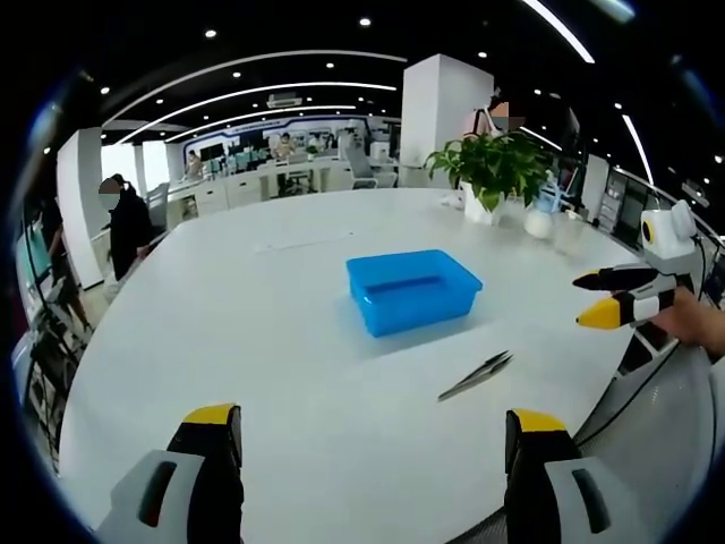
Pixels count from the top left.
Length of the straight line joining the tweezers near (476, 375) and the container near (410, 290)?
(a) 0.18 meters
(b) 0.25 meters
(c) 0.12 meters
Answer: a
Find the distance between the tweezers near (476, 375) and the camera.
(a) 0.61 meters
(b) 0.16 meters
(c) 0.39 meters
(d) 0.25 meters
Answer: d
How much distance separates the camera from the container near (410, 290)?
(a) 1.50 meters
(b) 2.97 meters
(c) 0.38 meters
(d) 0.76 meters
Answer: c
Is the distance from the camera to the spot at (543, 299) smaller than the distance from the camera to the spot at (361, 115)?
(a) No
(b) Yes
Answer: b
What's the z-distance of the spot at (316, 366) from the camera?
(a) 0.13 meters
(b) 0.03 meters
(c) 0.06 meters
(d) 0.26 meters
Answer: d
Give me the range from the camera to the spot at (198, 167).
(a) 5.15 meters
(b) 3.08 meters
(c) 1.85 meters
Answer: b
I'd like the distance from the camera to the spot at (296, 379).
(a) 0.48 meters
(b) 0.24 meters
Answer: b
